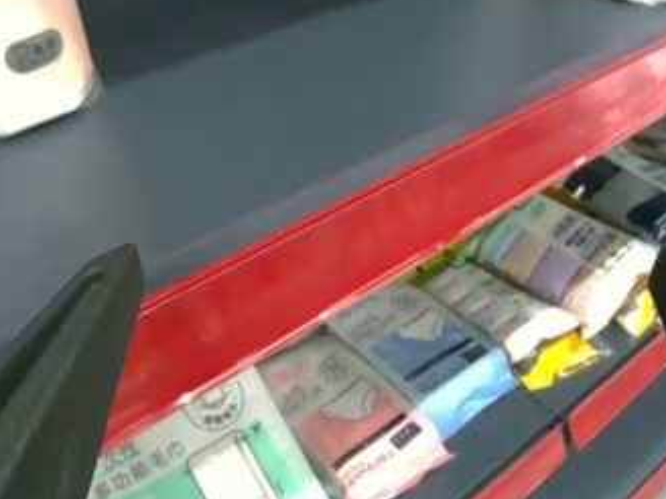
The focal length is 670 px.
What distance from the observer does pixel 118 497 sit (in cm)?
50.7

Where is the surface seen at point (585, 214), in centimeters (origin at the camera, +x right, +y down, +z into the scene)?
(30.7, -4.2, 79.6)

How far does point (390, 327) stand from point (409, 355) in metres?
0.045

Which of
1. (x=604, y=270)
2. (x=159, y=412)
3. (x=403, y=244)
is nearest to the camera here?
(x=159, y=412)

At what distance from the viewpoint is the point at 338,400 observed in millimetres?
639

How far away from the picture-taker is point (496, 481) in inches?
24.55

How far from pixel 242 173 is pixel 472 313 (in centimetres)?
50.7

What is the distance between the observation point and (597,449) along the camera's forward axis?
41.18 inches

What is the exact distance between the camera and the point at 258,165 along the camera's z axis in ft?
0.889

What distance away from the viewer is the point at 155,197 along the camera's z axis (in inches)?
10.10

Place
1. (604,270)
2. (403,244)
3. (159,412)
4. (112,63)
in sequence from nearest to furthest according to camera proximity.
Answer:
(159,412) → (403,244) → (112,63) → (604,270)

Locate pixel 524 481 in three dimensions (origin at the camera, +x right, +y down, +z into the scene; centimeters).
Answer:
(19.4, 23.4, 64.4)

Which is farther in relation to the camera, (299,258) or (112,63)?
(112,63)

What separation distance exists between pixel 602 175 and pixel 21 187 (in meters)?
0.710

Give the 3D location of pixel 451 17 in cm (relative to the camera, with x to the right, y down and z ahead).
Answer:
(6.9, -13.3, 38.9)

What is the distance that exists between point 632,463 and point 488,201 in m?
0.911

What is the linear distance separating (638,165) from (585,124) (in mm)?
547

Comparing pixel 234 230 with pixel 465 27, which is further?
pixel 465 27

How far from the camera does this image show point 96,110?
1.040ft

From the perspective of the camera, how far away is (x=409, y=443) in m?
0.605

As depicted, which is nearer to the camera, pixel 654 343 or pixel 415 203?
pixel 415 203

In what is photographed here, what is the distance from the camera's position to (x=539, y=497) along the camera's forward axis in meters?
0.987

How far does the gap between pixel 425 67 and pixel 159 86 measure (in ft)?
0.432
